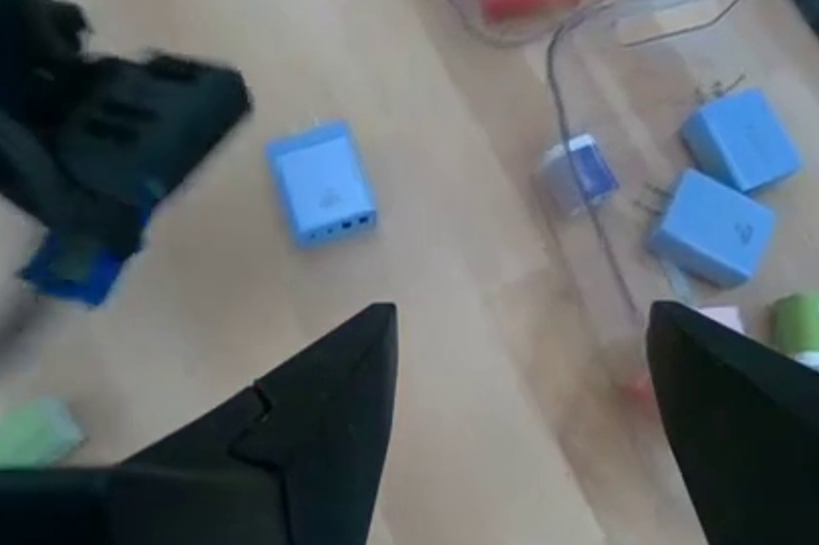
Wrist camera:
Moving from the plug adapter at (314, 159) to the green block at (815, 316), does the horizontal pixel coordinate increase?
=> yes
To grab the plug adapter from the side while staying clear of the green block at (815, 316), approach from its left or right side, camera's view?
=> left
